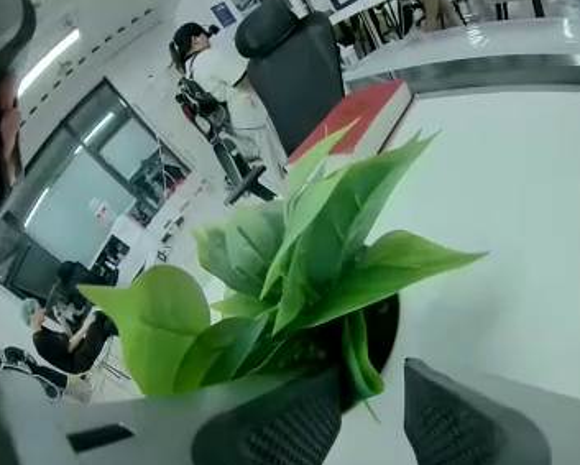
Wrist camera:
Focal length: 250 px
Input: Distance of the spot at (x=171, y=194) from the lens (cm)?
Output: 392.7 cm
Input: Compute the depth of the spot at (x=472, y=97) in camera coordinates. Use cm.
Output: 32.6 cm
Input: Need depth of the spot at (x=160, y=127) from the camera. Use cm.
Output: 348.3 cm
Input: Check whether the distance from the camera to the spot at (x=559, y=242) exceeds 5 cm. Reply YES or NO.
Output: YES
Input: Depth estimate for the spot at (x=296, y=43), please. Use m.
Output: 0.736 m
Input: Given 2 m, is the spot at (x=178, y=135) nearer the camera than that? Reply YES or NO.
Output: NO
